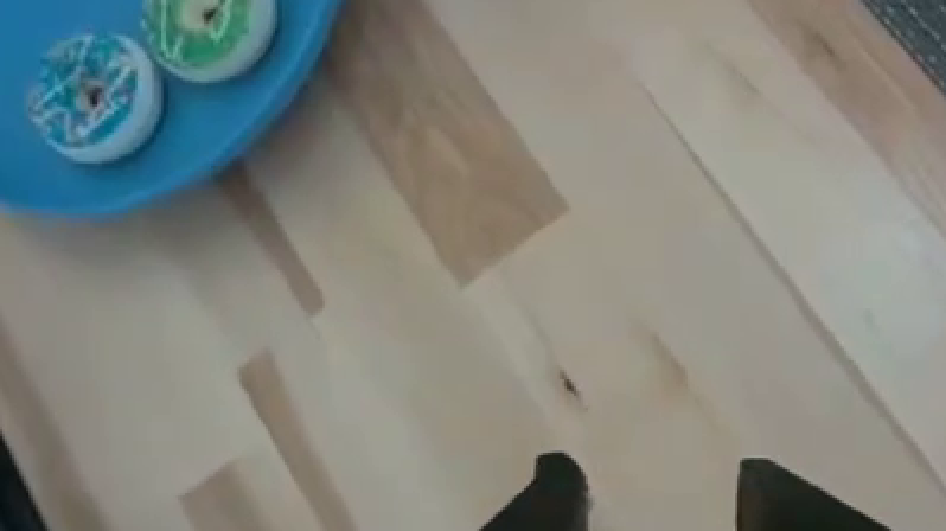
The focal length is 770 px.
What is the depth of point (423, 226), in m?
0.268
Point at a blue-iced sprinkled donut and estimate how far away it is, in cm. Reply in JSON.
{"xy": [96, 93], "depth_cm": 27.8}
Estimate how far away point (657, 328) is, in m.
0.248
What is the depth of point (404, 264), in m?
0.268
